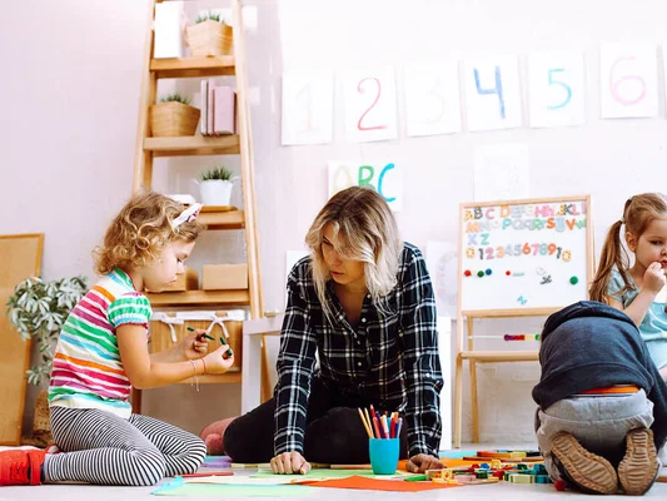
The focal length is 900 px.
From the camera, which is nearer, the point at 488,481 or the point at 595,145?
the point at 488,481

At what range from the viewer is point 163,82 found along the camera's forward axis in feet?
12.1

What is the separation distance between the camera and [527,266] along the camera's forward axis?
10.2 feet

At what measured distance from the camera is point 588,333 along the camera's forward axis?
1.49 meters

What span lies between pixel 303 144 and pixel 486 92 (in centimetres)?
72

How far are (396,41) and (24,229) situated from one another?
171 centimetres

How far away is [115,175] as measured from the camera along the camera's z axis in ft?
12.1

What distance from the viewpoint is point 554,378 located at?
1471 millimetres

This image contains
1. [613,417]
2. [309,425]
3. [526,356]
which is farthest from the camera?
[526,356]

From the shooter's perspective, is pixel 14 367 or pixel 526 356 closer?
pixel 526 356

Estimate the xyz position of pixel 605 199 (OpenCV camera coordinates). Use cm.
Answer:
(98, -18, 327)

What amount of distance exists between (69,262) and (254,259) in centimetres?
90

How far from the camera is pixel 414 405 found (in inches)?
74.1

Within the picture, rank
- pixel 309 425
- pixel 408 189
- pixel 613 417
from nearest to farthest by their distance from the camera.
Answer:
pixel 613 417 → pixel 309 425 → pixel 408 189

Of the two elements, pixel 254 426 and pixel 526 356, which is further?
pixel 526 356

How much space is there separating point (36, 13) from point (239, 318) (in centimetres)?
169

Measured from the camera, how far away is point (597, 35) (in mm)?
3333

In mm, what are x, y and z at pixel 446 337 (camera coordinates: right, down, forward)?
(358, 276, 2867)

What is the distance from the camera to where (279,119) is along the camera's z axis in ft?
11.7

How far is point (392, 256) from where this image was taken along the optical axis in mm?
1884

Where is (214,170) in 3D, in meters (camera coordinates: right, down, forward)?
(-0.45, -0.30, 3.40)

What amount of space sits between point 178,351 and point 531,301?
146 cm

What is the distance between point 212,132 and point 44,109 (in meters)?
0.92
